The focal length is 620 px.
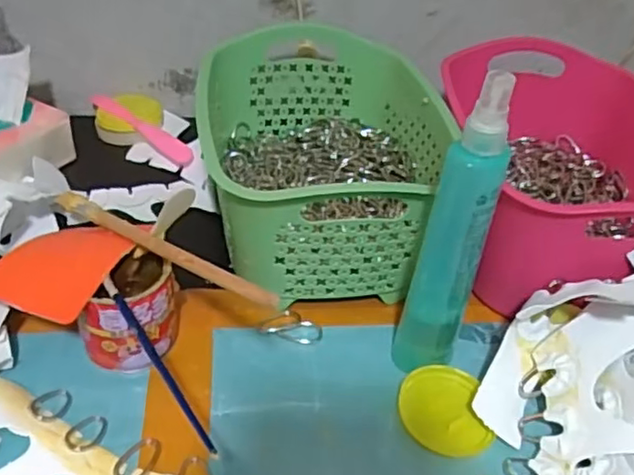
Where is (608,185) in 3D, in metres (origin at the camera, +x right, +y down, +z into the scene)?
(0.276, -0.049, 0.588)

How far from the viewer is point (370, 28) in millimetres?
657

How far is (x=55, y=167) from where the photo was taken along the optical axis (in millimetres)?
585

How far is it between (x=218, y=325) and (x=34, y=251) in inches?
5.44

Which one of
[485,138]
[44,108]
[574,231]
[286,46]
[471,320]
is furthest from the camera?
[286,46]

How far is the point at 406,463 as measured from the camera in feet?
1.27

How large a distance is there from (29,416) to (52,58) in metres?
0.41

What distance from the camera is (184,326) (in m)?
0.46

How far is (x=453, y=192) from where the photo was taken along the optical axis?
1.160 ft

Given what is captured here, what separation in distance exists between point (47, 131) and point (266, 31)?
0.727ft

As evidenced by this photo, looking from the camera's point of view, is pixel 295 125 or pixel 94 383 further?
pixel 295 125

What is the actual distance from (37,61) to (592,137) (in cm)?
56.8

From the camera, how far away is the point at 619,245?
16.49 inches

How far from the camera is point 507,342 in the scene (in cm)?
43.0

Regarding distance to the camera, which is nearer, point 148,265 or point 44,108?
point 148,265

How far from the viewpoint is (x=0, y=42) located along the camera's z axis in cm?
63.0

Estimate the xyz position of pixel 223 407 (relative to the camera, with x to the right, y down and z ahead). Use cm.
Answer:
(-6.2, 11.3, 41.1)

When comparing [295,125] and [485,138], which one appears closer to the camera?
[485,138]

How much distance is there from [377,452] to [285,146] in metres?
0.32

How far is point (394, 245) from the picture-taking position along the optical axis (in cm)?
44.1

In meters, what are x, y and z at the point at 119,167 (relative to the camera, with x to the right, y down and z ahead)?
(-0.211, -0.075, 0.665)

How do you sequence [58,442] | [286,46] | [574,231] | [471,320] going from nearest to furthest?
[58,442] < [574,231] < [471,320] < [286,46]

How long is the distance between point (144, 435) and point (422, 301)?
0.20 meters
